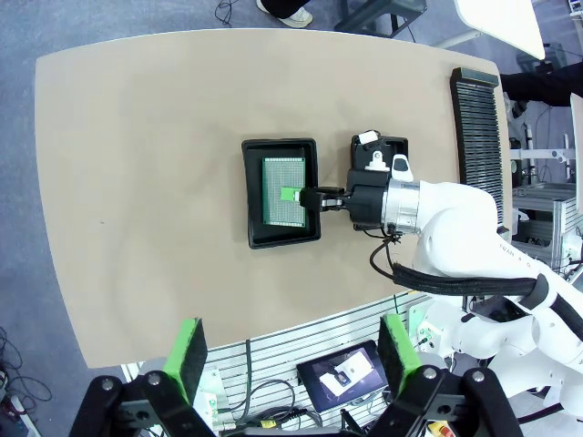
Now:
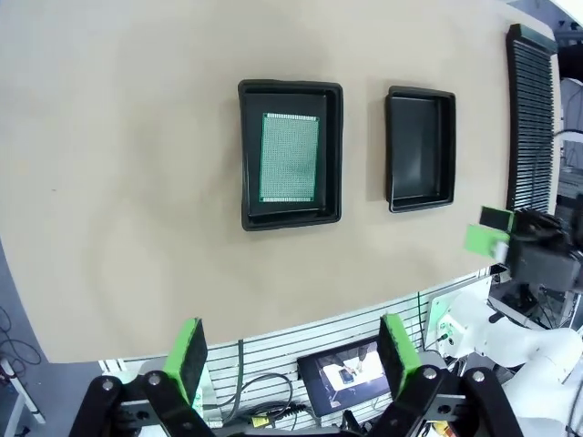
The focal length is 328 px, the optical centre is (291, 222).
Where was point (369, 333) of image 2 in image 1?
[357, 340]
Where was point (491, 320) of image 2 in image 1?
[463, 320]
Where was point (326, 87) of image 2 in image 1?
[303, 142]
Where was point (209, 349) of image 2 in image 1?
[221, 357]
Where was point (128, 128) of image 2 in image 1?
[163, 175]
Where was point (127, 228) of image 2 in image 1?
[162, 250]
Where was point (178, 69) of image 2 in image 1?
[197, 131]
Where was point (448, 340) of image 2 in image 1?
[428, 343]
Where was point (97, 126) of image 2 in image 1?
[139, 173]
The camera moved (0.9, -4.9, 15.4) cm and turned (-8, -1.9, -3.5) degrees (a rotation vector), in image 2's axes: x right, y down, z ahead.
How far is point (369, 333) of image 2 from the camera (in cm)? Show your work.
In image 1: (357, 340)
Lens distortion: too large to triangulate
Estimated depth ≈ 76.4 cm
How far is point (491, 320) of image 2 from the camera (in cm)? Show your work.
In image 1: (463, 320)
Lens distortion: too large to triangulate
Estimated depth ≈ 70.4 cm
